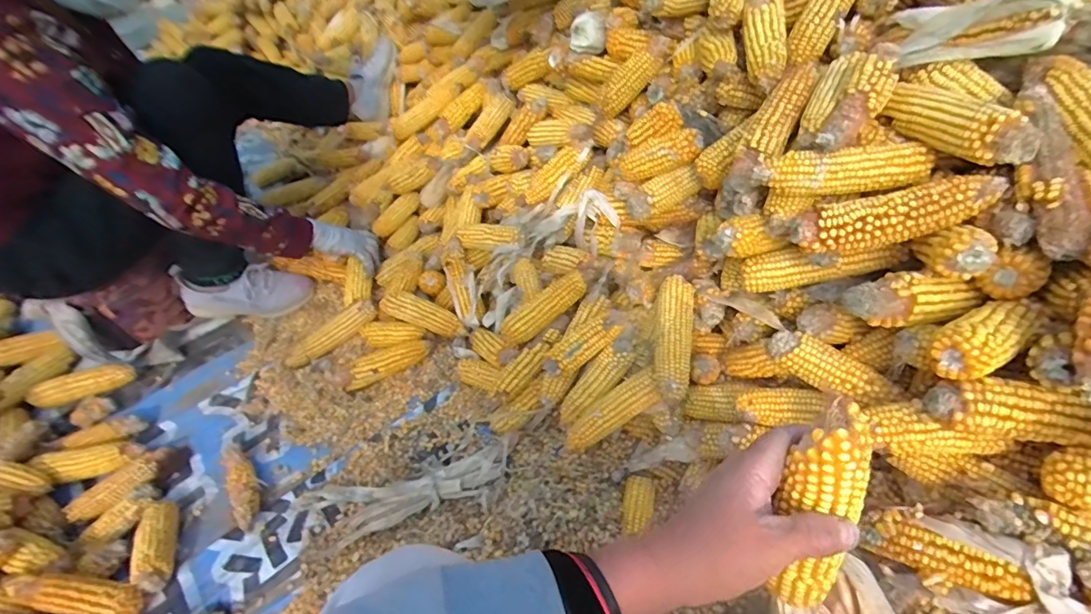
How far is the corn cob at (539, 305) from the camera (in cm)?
80.8
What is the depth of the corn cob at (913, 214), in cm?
48.1
